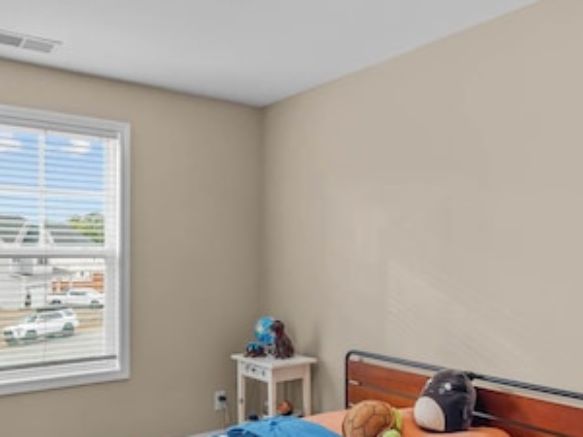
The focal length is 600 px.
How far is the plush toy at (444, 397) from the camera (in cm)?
276.8
